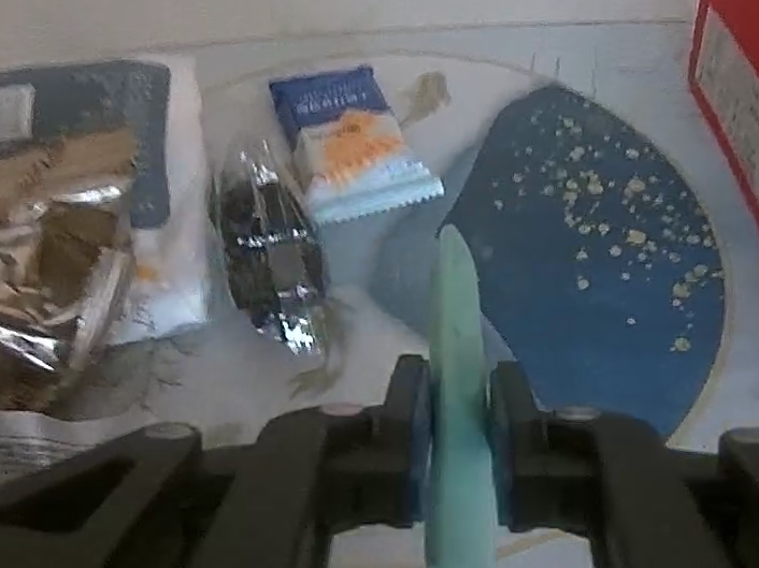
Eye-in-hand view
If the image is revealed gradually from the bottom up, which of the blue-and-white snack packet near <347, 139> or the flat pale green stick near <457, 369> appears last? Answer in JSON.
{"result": "the blue-and-white snack packet"}
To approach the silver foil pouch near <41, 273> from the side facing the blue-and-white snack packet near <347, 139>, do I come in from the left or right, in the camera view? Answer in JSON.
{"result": "right"}
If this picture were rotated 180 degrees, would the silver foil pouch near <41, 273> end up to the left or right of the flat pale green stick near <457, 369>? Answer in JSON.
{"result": "right"}
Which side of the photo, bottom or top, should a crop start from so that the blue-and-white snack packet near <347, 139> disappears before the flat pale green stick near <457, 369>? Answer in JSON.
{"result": "top"}
